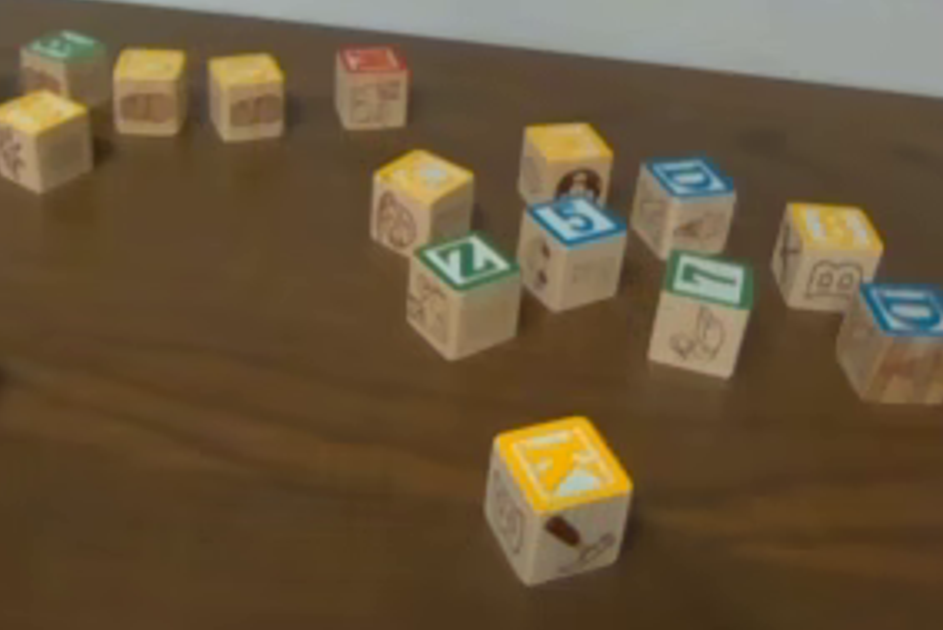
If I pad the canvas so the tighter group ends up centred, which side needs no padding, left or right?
Left.
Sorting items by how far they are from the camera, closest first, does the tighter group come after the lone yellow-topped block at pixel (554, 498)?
Yes.
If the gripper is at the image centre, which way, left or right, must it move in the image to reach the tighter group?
Right.
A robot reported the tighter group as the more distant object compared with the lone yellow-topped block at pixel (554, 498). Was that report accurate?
Yes.
